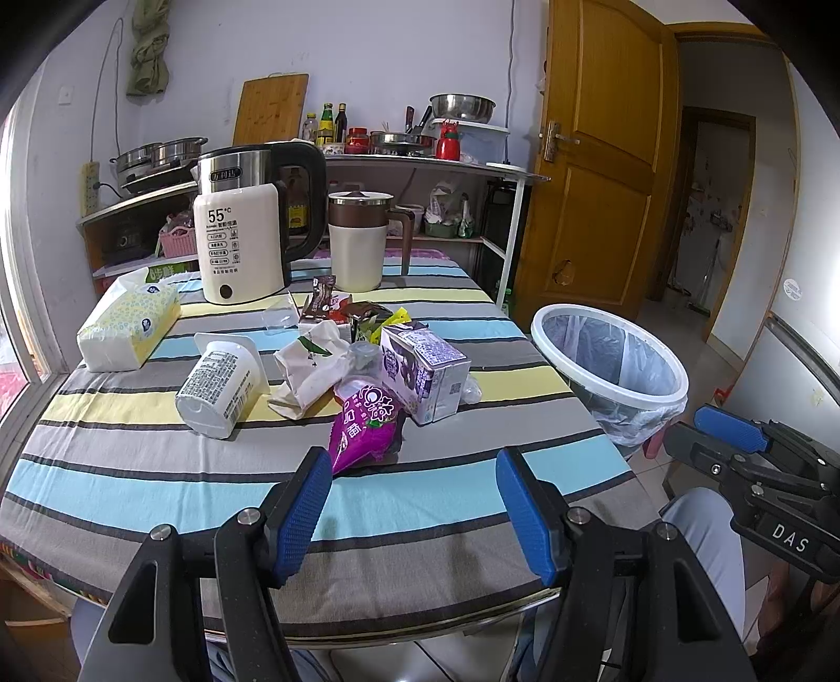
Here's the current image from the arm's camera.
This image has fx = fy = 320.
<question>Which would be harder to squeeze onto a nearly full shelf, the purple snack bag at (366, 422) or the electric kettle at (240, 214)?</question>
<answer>The electric kettle.</answer>
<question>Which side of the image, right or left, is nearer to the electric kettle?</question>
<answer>Left.</answer>
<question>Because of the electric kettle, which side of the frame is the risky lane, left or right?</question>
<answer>Left.</answer>
